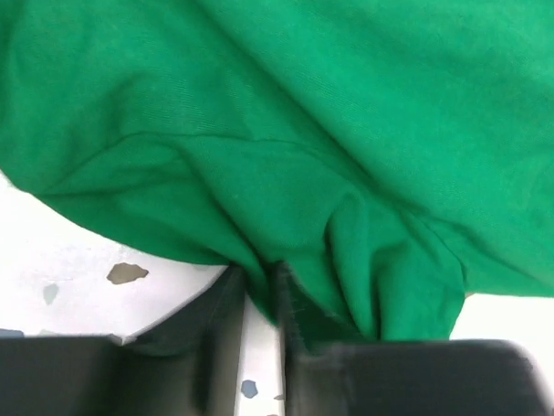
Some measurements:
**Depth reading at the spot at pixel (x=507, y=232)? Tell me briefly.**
15.3 centimeters.

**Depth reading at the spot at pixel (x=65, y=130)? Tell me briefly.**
11.4 centimeters.

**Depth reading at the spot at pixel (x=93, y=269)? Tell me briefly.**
14.0 centimeters.

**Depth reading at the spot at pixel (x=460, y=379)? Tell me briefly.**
3.1 centimeters.

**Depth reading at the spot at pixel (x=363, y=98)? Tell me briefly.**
12.0 centimeters.

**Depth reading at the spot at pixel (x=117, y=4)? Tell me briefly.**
10.9 centimeters.

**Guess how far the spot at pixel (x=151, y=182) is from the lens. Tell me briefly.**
That's 12.8 centimeters.

